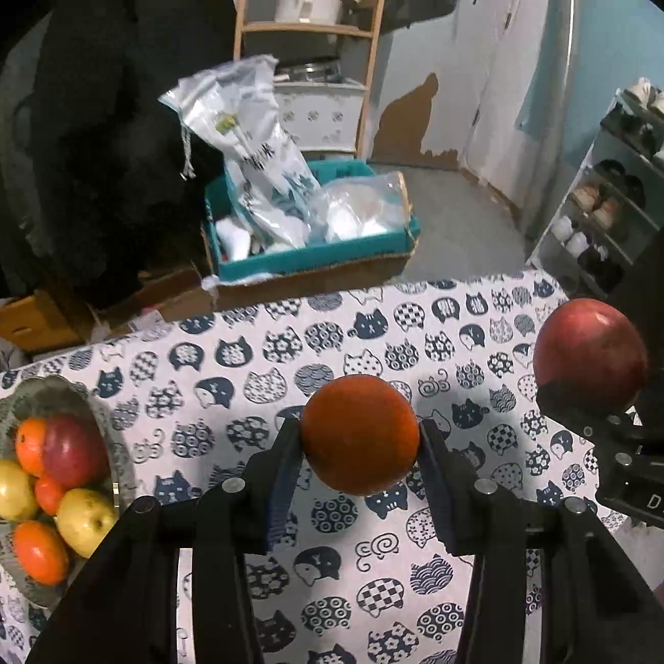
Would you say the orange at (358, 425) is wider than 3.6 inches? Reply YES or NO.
NO
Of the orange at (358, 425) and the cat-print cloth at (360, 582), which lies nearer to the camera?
the orange
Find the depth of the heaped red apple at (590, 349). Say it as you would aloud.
five inches
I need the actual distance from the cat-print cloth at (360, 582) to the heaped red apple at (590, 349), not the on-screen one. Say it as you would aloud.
ten inches
